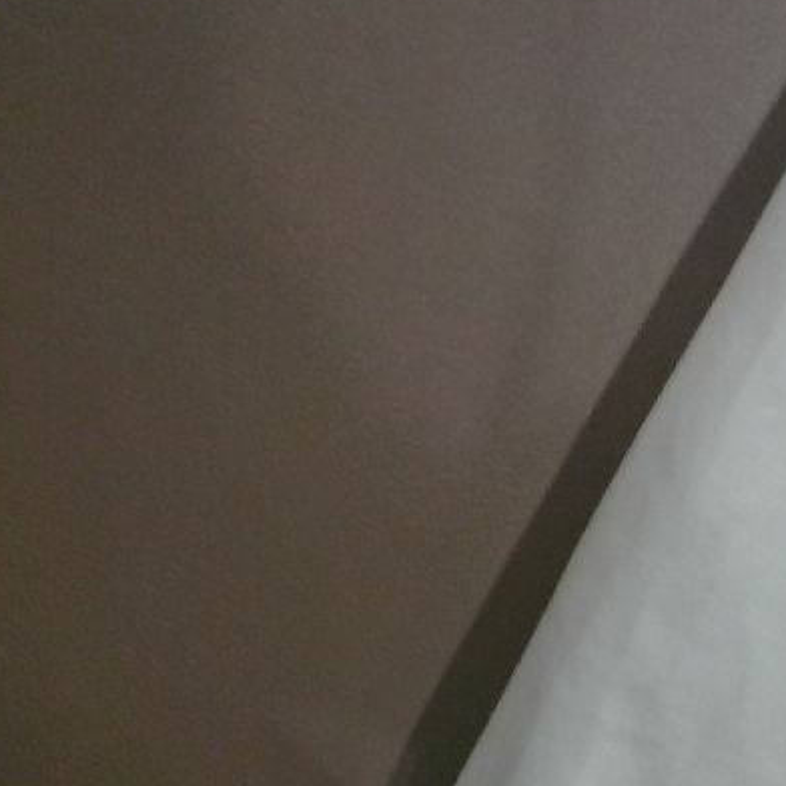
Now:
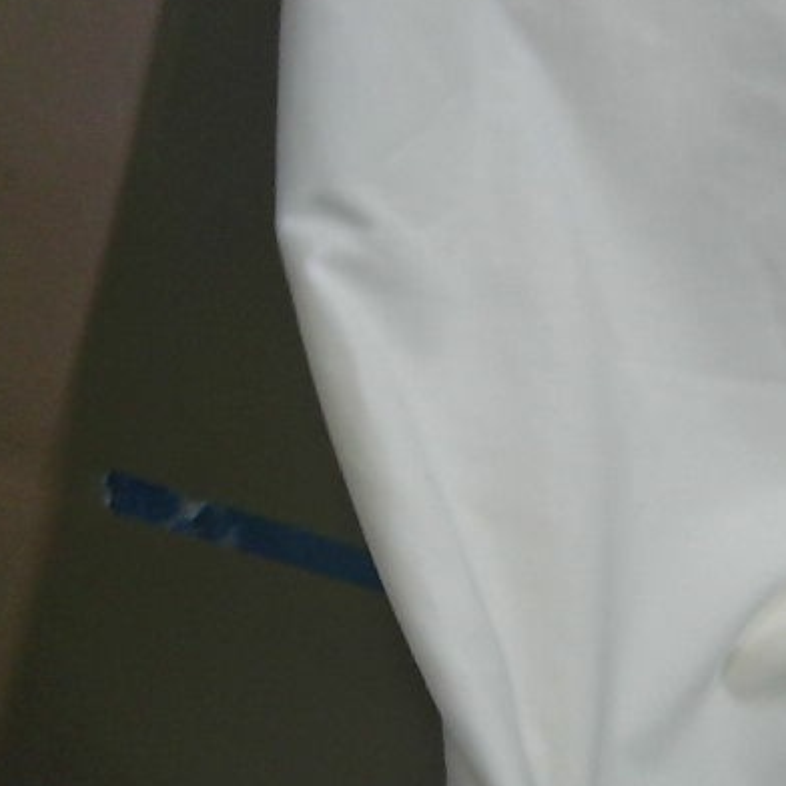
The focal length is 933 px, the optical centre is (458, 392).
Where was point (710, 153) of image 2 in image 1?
out of view
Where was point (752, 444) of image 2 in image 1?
out of view
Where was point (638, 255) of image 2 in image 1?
out of view
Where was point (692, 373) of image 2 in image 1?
out of view
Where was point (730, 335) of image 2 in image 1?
out of view
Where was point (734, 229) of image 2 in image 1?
out of view
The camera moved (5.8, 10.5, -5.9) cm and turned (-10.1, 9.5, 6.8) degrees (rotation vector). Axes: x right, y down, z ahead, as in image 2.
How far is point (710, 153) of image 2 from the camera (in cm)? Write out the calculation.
In image 1: out of view, so can't triangulate
Depth ≈ 25.7 cm
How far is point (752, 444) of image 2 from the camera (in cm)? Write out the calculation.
In image 1: out of view, so can't triangulate
Depth ≈ 25.1 cm
